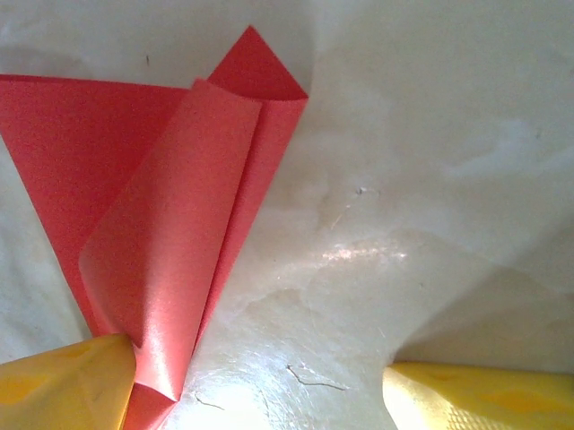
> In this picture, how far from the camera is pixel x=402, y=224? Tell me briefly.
The estimated depth of pixel x=402, y=224 from the camera is 6.5 cm.
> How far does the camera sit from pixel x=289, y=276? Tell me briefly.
The distance from the camera to pixel x=289, y=276 is 8.2 cm.
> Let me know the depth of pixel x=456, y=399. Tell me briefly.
The estimated depth of pixel x=456, y=399 from the camera is 6.9 cm.
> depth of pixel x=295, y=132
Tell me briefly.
The estimated depth of pixel x=295, y=132 from the camera is 6.4 cm.
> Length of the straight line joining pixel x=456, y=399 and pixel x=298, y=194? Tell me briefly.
The actual distance between pixel x=456, y=399 and pixel x=298, y=194 is close to 5.1 cm.
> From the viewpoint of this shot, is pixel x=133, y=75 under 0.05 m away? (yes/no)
no
